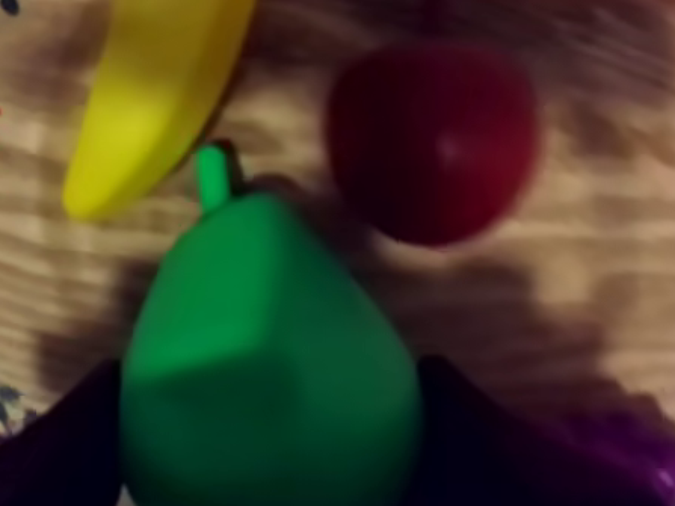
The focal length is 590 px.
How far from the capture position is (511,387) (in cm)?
16.0

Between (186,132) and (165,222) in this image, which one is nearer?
(186,132)

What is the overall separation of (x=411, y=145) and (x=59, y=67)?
0.308ft

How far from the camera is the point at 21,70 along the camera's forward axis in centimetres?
13.3

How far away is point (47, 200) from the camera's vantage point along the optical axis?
0.14 meters

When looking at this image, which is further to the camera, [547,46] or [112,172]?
[547,46]

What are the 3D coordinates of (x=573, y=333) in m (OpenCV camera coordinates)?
(0.068, 0.023, 0.158)

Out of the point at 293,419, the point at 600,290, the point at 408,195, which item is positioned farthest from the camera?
the point at 600,290

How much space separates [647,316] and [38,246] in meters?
0.17

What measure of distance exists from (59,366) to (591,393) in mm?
155

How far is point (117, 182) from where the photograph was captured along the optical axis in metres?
0.12

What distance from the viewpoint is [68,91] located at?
13.7 cm

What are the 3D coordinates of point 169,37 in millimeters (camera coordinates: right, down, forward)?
(-33, -44, 109)

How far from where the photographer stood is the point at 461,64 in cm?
10.4

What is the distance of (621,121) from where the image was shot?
14.8 centimetres

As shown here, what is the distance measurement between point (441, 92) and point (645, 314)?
0.336ft

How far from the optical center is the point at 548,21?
0.468 ft

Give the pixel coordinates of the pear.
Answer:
(269, 370)
